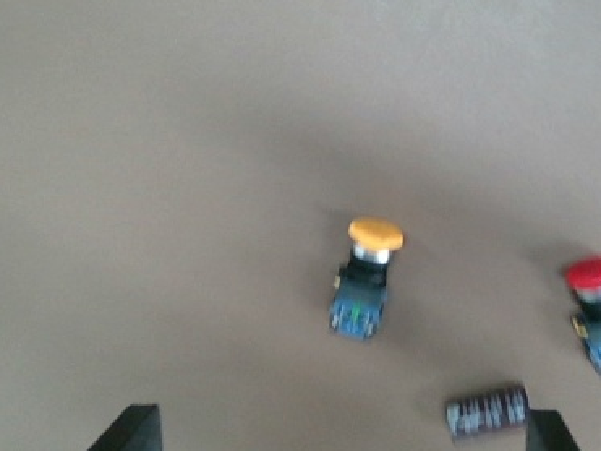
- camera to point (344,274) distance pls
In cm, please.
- 44.3 centimeters.
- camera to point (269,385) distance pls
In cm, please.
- 50.3 centimeters.
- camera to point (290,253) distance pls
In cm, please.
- 47.3 centimeters.
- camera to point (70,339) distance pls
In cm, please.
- 53.0 centimeters.
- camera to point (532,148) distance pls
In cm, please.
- 41.7 centimeters.
